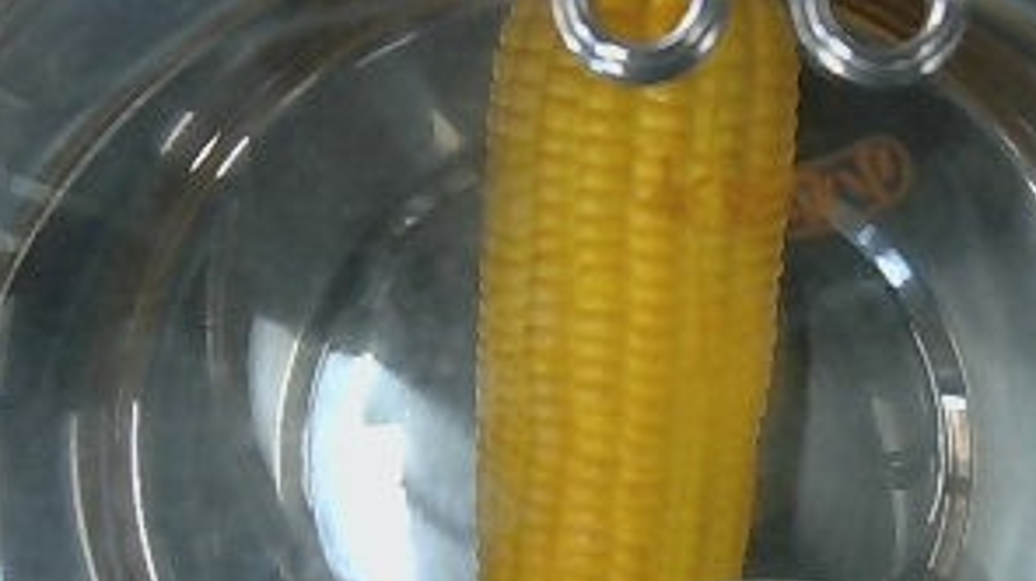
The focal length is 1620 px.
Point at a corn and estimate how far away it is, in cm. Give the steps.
Location: (635, 225)
Endpoints: (481, 331), (771, 348)
Size in pixels = √((771 - 481)² + (348 - 331)²) = 290 px
Physical size ≈ 4.8 cm
Distance = focal length × physical size / size in pixels = 1620 × 4.8 / 290 = 26.8 cm
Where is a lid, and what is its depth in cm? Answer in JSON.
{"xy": [929, 131], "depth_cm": 27.5}
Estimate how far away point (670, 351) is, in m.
0.259
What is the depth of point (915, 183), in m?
0.288
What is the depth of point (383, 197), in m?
0.283
